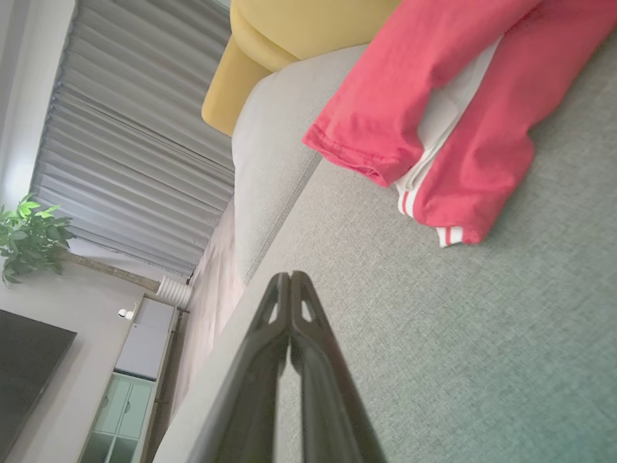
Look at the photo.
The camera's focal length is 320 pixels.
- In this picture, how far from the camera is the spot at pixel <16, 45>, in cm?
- Somewhere near 279 centimetres.
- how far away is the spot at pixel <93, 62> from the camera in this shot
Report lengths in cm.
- It's roughly 307 centimetres from the lens.
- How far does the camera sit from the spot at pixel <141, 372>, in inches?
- It's 88 inches away.
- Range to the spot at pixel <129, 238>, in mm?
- Its depth is about 3848 millimetres.
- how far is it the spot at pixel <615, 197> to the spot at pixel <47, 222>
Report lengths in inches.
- It's about 149 inches.
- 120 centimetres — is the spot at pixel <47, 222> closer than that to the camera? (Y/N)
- N.
